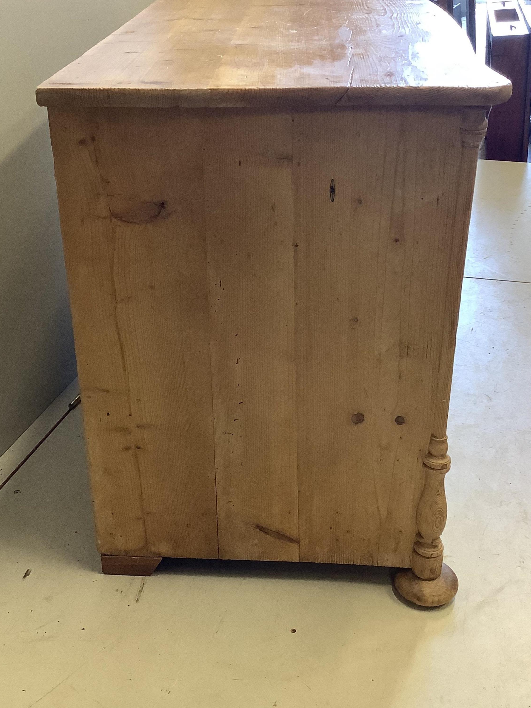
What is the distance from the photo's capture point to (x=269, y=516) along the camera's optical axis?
1158 mm

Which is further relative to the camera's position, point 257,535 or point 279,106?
point 257,535

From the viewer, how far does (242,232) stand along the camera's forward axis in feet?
3.23

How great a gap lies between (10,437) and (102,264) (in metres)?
0.63

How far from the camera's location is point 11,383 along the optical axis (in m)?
1.48

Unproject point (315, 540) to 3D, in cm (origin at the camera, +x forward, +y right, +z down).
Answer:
(117, 8, 28)

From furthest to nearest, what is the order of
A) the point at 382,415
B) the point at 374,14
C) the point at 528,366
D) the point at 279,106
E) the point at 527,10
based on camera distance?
the point at 527,10
the point at 528,366
the point at 374,14
the point at 382,415
the point at 279,106

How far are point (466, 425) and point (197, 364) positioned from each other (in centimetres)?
74

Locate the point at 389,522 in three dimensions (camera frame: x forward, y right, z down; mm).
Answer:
(1147, 185, 251)

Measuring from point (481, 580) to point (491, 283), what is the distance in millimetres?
1175

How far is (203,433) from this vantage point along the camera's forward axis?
1111 mm

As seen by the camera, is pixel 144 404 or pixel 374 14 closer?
pixel 144 404

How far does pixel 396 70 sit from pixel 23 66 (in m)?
0.77

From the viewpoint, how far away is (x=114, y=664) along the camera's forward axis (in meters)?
1.05

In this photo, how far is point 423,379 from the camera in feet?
3.45

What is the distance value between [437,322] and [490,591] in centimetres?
46

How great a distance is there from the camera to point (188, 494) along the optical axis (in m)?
1.15

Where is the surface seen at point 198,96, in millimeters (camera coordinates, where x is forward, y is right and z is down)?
(895, -79, -300)

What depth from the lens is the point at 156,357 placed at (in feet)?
3.49

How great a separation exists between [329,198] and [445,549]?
2.11 ft

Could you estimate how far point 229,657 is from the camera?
106 cm

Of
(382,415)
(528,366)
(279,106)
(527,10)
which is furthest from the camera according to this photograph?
(527,10)
